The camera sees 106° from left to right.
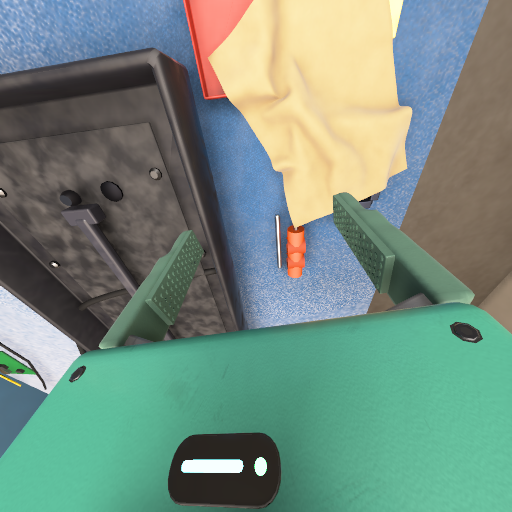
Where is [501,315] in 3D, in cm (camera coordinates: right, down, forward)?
(187.7, 45.5, 145.0)

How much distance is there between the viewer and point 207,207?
0.295 meters

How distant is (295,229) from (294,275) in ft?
0.375

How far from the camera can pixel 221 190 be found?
354 mm

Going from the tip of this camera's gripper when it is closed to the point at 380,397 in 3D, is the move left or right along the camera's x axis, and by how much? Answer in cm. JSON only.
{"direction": "right", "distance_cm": 1.7}

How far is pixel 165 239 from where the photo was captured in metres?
0.400

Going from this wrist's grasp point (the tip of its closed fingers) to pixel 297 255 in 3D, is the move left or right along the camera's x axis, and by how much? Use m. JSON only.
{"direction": "right", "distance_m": 0.083}

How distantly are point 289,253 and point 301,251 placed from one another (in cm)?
2.5

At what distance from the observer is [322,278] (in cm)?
48.3

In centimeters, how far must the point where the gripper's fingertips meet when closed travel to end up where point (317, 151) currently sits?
21.5

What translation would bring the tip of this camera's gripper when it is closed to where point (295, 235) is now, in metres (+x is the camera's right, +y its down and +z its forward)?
(0.073, -0.017, 0.225)

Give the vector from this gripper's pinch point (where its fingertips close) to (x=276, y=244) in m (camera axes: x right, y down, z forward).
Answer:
(0.041, -0.003, 0.269)

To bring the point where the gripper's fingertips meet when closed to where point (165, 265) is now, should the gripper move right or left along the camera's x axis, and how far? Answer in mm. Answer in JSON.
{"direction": "left", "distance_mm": 58}

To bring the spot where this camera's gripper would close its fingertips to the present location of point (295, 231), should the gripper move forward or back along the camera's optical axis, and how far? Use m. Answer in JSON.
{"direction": "forward", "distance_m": 0.227}

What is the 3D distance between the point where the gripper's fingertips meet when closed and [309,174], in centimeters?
21.3

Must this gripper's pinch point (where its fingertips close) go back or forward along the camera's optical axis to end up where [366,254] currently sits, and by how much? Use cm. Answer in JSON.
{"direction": "back", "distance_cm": 5.4}

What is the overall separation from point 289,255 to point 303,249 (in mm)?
35

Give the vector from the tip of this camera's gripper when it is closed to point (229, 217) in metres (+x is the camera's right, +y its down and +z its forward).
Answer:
(-0.058, -0.056, 0.243)

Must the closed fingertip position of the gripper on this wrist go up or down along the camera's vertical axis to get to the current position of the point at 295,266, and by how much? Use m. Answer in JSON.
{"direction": "down", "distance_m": 0.046}

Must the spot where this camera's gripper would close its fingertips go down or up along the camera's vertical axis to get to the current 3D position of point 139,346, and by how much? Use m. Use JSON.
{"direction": "down", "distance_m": 0.049}
